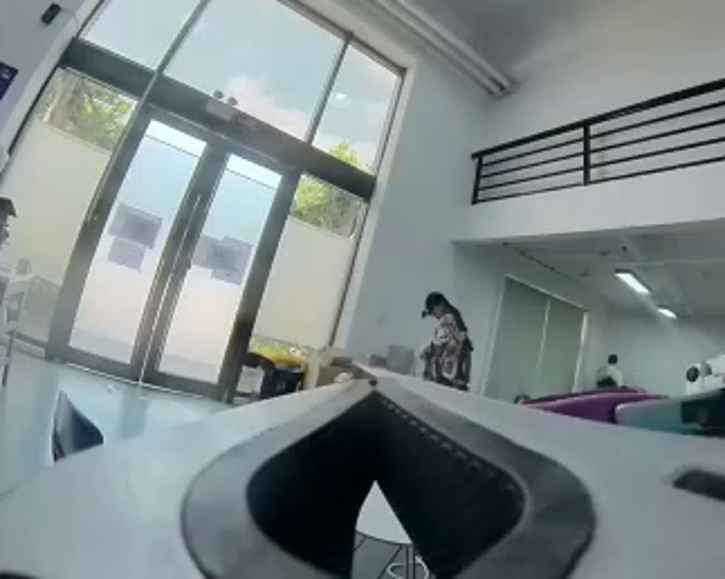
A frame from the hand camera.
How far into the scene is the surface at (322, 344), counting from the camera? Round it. 3.8 meters.
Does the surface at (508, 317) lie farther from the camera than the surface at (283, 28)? yes
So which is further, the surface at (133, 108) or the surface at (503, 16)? I think the surface at (503, 16).
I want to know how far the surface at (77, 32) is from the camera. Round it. Roughly 2.1 meters.
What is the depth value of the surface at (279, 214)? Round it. It's roughly 3.4 meters from the lens.
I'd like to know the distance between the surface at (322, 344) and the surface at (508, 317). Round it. 2.9 meters
